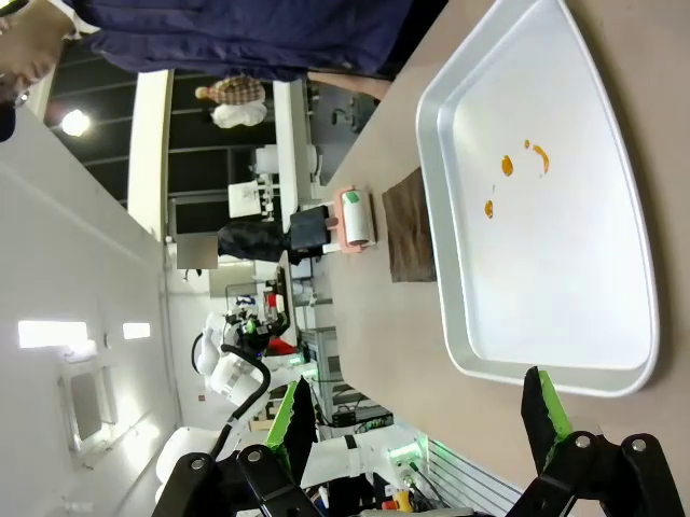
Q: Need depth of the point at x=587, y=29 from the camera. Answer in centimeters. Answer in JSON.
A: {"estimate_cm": 22.2}
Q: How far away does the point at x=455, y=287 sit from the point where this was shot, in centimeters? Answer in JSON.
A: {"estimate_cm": 47.0}
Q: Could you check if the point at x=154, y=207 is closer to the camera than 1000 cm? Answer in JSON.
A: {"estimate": true}
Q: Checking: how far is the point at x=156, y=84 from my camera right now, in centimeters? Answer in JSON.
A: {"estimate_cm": 566.3}
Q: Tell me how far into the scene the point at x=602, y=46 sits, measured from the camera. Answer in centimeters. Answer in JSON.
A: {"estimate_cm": 21.4}
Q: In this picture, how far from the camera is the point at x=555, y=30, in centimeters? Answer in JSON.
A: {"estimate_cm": 25.7}
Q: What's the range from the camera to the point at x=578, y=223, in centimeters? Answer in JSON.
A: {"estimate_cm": 27.9}
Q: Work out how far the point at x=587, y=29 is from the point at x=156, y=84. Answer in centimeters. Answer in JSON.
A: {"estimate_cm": 701.3}
